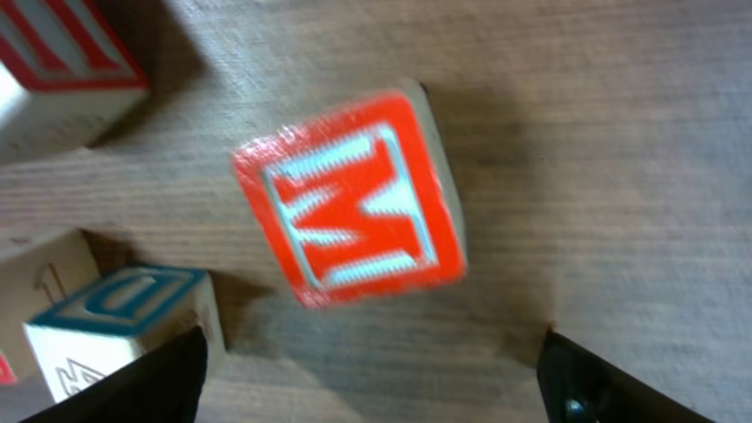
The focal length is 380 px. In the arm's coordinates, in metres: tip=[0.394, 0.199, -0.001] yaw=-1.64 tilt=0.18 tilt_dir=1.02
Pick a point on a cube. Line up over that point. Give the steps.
Cube: at (346, 181)
Spot straight below the gripper: (376, 329)
Offset right in the picture ≈ 0.000 m
Offset up in the picture ≈ 0.050 m
Picture right, in the arm's axes = (cos(yaw), sin(yaw)) = (cos(-1.64), sin(-1.64)) = (-0.069, -0.998)
Picture up, in the arm's axes = (-sin(yaw), cos(yaw)) = (0.998, -0.069)
Move = offset right * picture right + offset up * picture up = 0.000 * (-0.069, -0.998) + 0.050 * (0.998, -0.069) = (0.050, -0.003) m
New position = tip + move = (0.394, 0.199) + (0.050, -0.003) = (0.444, 0.196) m
Distance to move = sqrt(0.050^2 + (-0.003)^2) = 0.050 m
Lined up to begin with (within 0.02 m)? 0.050 >= 0.02, so no
